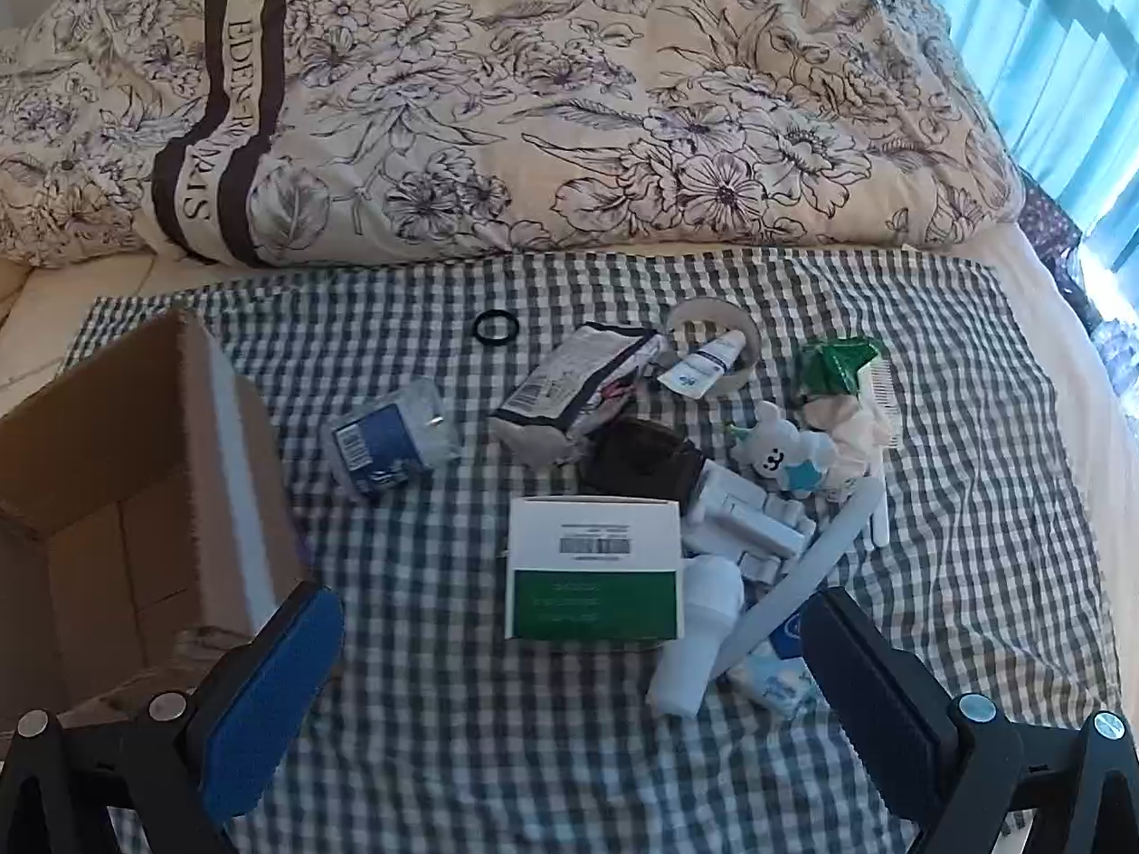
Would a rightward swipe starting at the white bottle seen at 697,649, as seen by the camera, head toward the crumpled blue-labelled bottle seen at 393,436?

no

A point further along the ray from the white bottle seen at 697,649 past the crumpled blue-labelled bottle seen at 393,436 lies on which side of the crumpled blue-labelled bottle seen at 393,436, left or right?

left

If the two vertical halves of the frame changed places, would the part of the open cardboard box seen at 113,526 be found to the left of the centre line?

no

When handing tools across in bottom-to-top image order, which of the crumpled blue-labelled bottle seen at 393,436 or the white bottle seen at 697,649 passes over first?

the white bottle

